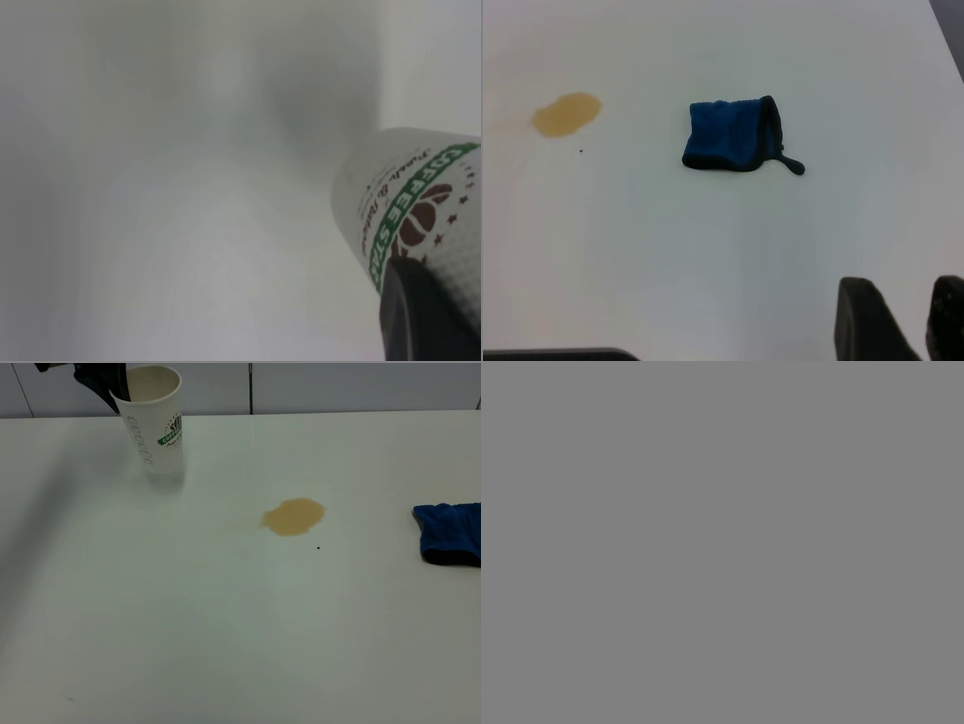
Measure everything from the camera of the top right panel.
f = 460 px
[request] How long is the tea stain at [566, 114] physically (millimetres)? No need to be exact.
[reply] 90 millimetres.
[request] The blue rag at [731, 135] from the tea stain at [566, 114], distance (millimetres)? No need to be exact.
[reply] 227 millimetres.
